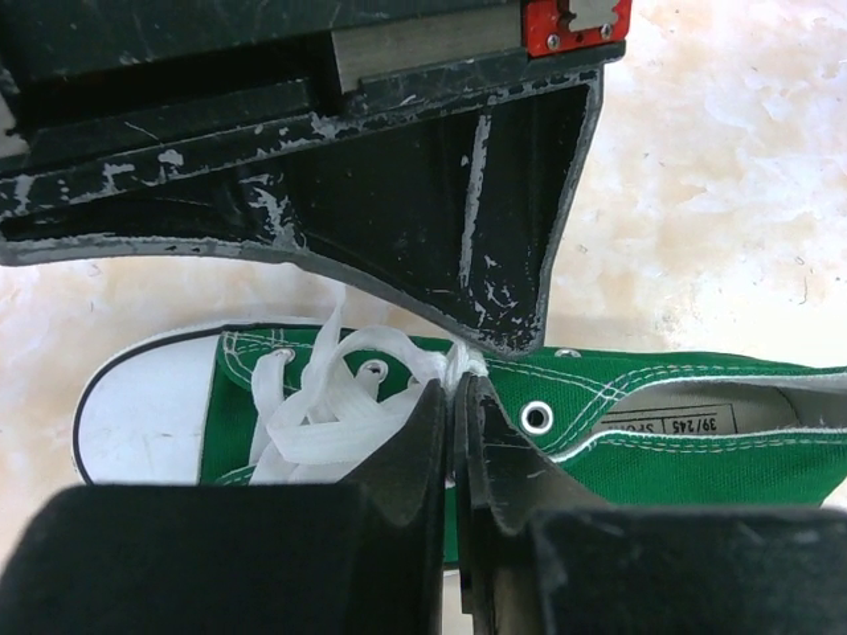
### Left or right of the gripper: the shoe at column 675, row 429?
Right for the shoe at column 675, row 429.

